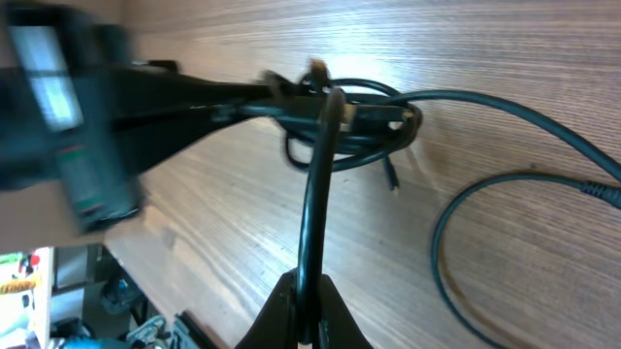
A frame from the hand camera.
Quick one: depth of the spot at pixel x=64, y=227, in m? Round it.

Approx. 0.73 m

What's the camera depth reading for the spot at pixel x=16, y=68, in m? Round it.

Approx. 0.12 m

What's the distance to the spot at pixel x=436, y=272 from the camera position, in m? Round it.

Approx. 0.27 m

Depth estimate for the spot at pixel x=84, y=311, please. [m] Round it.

Approx. 2.08 m

